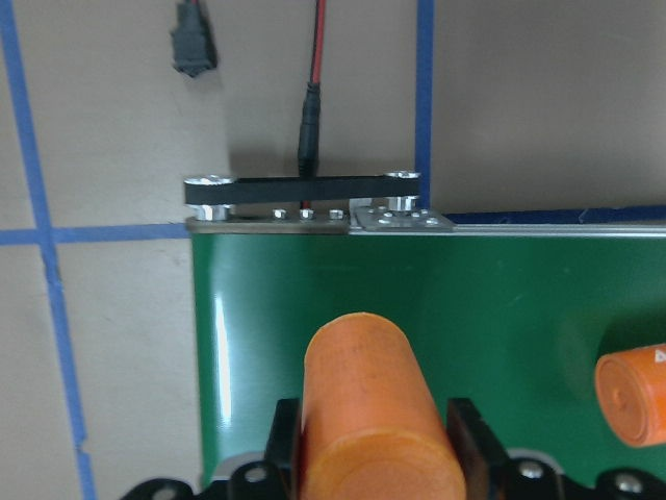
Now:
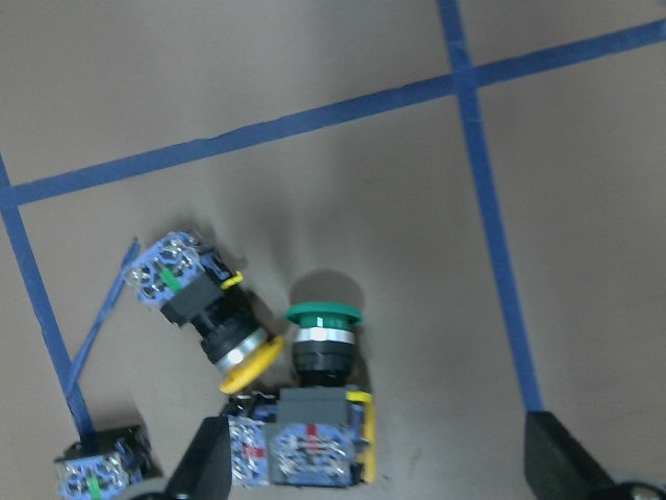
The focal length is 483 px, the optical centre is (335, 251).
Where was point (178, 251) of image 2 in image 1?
out of view
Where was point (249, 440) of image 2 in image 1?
out of view
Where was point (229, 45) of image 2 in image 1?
out of view
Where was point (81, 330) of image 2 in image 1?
out of view
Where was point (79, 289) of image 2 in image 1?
out of view
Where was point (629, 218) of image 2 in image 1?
out of view
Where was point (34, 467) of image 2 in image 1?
out of view
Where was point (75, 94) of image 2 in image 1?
out of view
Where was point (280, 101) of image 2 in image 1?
out of view
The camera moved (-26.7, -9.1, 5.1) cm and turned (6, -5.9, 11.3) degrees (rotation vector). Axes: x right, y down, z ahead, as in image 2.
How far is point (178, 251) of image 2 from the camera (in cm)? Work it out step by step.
Same point in image 1: out of view, so can't triangulate
Depth by eye ≈ 22.1 cm
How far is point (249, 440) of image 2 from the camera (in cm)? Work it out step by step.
Same point in image 1: out of view, so can't triangulate
Depth by eye ≈ 23.1 cm
